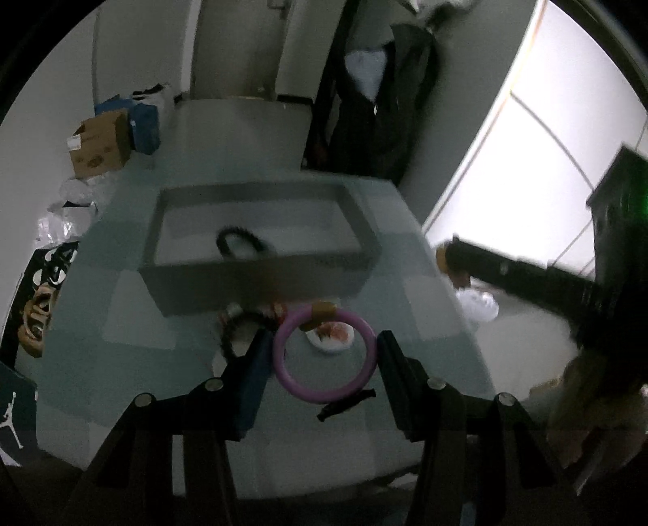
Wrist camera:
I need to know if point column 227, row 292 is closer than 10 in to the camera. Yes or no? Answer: Yes.
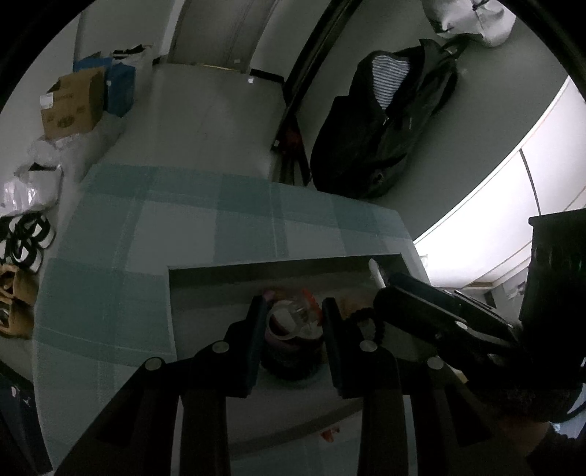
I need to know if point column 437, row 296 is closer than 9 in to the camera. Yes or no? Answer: Yes.
